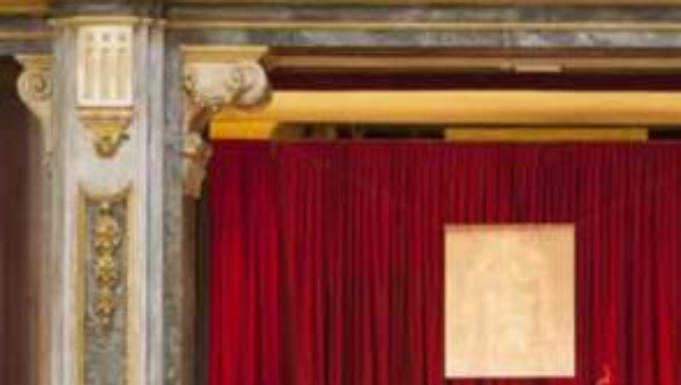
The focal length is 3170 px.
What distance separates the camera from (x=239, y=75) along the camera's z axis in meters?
15.3

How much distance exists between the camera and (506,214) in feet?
62.0

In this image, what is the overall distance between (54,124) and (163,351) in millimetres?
1238

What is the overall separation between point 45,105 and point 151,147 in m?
0.67

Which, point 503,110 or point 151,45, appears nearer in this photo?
point 151,45

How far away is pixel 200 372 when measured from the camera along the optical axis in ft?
54.2

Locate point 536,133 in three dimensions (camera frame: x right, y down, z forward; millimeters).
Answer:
(1170, -354, 18988)

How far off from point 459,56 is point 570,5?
672 mm

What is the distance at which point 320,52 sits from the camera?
15.6 meters

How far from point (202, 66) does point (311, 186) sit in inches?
142

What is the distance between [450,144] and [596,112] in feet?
2.94

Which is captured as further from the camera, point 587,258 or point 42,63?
point 587,258

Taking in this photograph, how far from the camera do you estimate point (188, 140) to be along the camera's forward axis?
15341 millimetres

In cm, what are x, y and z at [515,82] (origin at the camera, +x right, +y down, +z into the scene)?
(98, -62, 1785)

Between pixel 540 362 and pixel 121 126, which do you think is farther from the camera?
pixel 540 362

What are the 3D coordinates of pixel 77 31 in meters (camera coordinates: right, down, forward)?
(-1.24, -0.76, 15.19)

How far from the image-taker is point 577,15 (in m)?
15.3

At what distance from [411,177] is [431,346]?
1.02 meters

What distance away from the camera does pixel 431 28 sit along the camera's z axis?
1538 centimetres

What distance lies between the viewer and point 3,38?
15.6 meters

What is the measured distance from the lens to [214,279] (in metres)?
18.7
